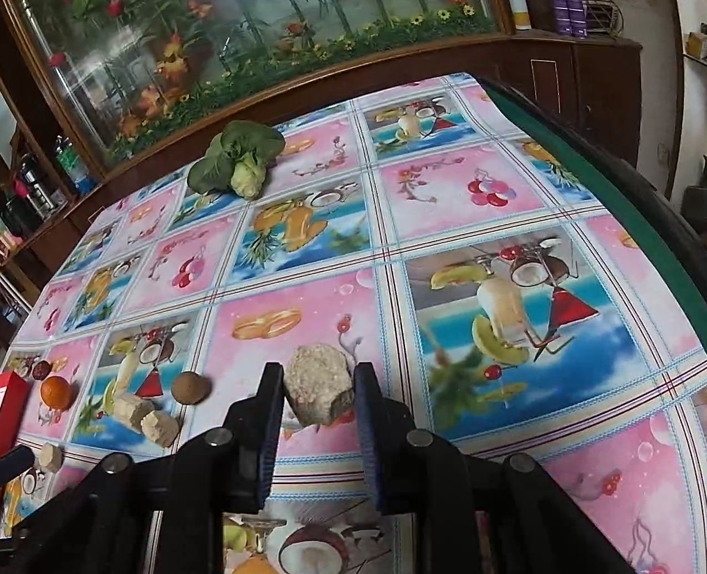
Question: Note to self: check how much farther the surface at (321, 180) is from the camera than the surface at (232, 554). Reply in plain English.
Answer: 24.2 centimetres farther.

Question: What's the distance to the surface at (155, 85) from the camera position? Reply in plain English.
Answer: About 100.4 centimetres from the camera.

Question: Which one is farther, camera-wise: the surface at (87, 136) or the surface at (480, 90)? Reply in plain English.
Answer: Looks like the surface at (87, 136).

